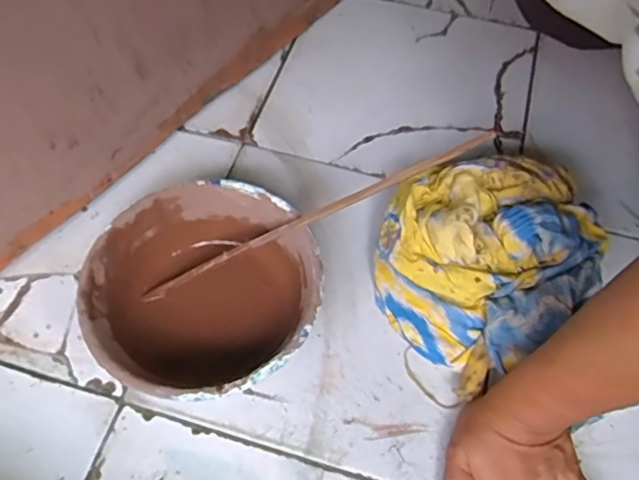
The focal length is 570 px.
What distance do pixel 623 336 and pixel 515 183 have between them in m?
0.207

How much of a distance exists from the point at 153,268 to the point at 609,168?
50.7cm

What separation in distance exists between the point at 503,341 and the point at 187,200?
12.25 inches

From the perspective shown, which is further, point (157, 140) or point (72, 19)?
point (157, 140)

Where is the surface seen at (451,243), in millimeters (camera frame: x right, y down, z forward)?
(112, 3, 484)

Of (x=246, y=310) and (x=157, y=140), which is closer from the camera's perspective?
(x=246, y=310)

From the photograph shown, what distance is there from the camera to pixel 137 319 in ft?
1.731

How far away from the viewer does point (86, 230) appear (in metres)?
0.593

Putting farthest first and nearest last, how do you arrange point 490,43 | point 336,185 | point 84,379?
point 490,43
point 336,185
point 84,379

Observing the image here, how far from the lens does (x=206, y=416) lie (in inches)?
19.20

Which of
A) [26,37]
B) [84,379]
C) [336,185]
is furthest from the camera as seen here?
[336,185]

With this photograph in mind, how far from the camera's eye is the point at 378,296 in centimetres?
54.4

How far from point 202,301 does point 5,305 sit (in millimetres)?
192

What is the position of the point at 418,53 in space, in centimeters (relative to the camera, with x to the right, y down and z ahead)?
(12.9, -24.2, 73.7)

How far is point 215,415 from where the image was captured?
489mm

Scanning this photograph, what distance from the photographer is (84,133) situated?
53.2cm

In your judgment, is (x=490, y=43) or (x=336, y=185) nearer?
(x=336, y=185)

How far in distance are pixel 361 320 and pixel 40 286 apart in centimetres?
31.4

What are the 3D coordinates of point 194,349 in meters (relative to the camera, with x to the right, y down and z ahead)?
(-0.115, 0.101, 0.521)

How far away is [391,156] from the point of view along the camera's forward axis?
2.106 ft

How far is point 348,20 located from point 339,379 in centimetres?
49.5

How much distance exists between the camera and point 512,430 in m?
0.445

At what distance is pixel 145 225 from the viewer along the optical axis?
53.0 cm
